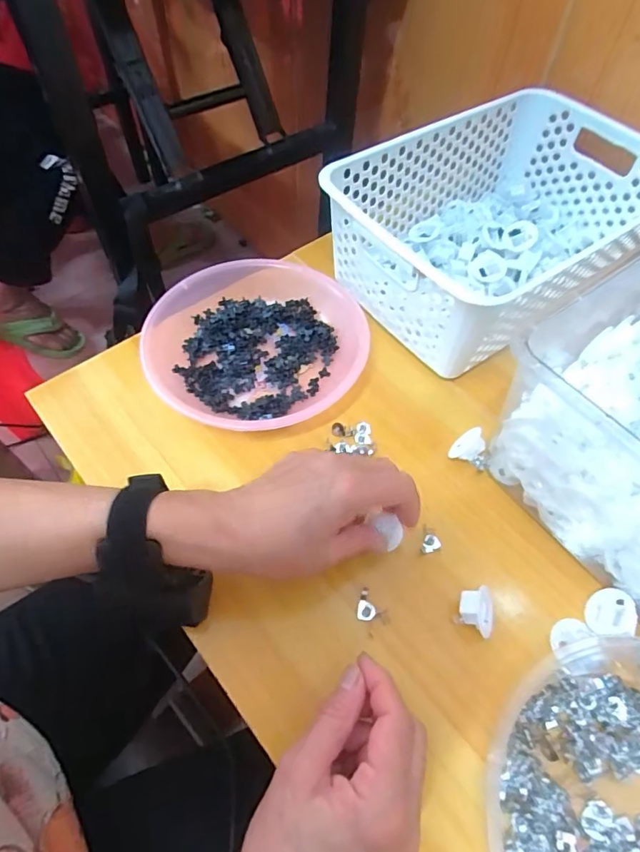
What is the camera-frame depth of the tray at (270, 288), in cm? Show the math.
Edge pixels: (139, 344), (370, 344)
Actual span across the line of sight ≈ 21.0 cm
Span in the image = 370 - 139 = 231 px
Focal length ≈ 490 px
Distance from the camera = focal length * actual span / span in the image = 490 * 21.0 / 231 = 44.5 cm
